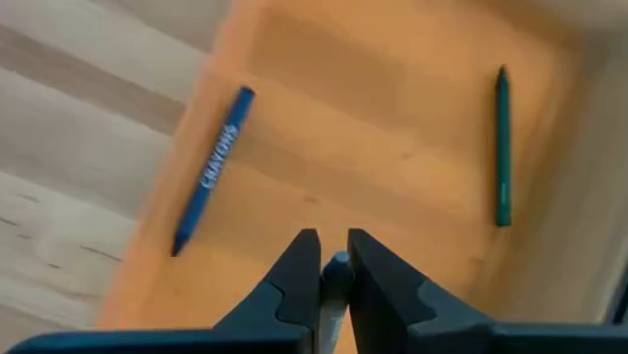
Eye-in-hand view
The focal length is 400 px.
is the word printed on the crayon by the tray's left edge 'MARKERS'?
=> No, it says CRAYONS.
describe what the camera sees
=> A black gripper is over an orange-brown wooden tray with a blue crayon on the left, a green one on the right, and another stick-like item between the fingers.
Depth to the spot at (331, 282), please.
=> about 94 millimetres
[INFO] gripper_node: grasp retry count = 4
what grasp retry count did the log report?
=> The log reported a grasp retry count of 4.
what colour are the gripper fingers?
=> The gripper fingers are black.
